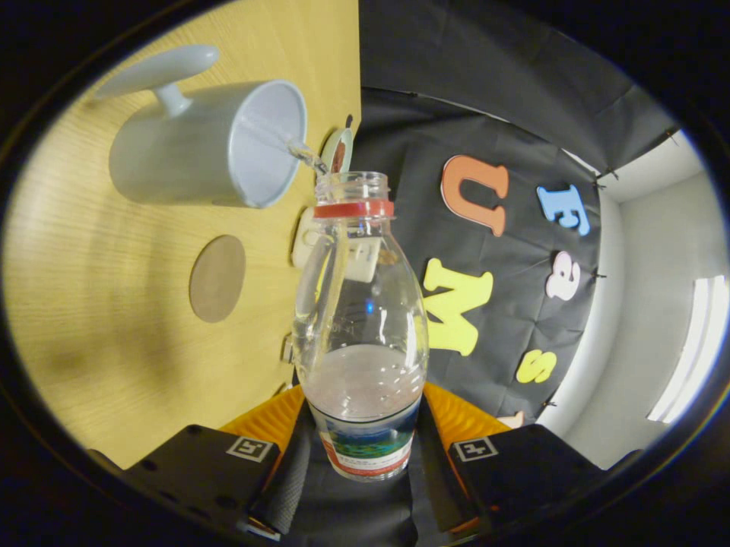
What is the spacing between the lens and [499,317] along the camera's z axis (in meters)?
0.848

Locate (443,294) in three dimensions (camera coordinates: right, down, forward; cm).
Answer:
(26.4, 7.9, 80.4)

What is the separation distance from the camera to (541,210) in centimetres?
86.7

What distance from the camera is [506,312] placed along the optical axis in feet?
2.790

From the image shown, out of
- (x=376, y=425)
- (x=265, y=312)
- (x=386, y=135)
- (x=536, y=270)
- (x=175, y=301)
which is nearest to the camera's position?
(x=376, y=425)

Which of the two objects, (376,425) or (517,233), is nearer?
(376,425)

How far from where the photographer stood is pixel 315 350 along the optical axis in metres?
0.093

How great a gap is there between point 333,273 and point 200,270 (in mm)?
212

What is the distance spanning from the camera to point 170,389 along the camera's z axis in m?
0.175

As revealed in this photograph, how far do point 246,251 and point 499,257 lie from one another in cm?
84.7

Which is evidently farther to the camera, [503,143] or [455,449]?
[503,143]

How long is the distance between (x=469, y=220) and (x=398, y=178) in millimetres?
298

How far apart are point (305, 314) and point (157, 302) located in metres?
0.181

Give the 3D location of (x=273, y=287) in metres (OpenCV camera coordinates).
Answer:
(-0.163, 0.028, 0.422)

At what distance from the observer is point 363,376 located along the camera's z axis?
8.9 cm

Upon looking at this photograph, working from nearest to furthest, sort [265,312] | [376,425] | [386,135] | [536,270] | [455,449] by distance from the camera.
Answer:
[455,449], [376,425], [265,312], [386,135], [536,270]

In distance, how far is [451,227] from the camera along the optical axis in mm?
799

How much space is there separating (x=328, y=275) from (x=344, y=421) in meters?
0.073

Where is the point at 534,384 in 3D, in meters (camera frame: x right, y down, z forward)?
(0.846, 0.618, 0.903)

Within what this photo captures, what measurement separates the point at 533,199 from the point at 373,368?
44.84 inches

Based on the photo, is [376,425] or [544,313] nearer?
[376,425]

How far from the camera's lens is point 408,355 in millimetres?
92

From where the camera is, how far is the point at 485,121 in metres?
0.772
